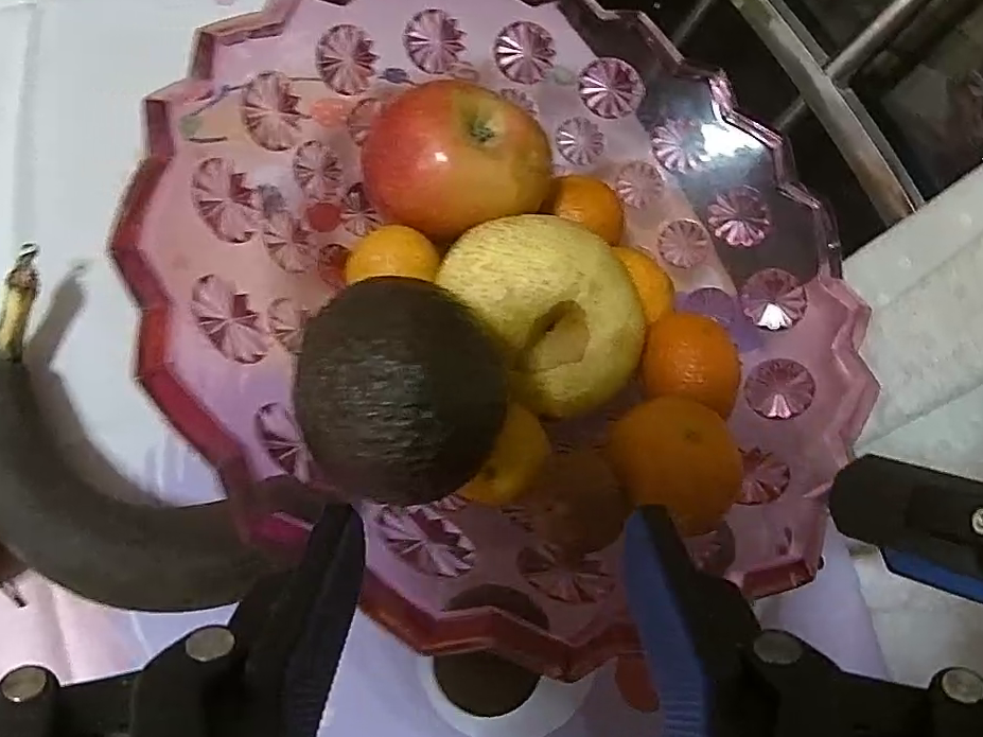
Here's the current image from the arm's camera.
Width across the dark avocado, please. [cm] Roughly is fine.

about 5 centimetres

In terms of distance to the camera, which is greater: the dark avocado or the red apple?

the red apple

